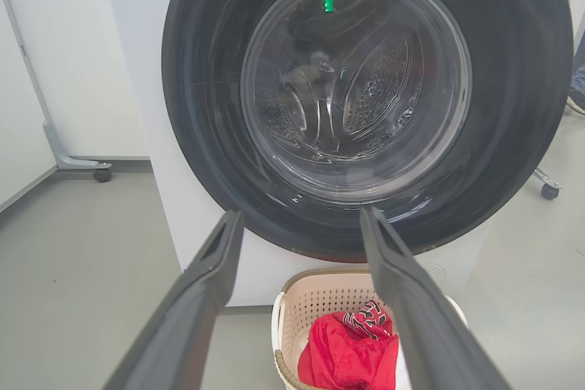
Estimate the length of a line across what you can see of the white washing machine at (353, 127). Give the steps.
Real size ≈ 55.0 cm
Edge pixels: (144, 127), (556, 127)
Apparent size = 556 − 144 = 412 px
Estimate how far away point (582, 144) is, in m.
1.618
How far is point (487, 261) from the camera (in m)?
0.805
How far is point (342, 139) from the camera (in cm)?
49.9
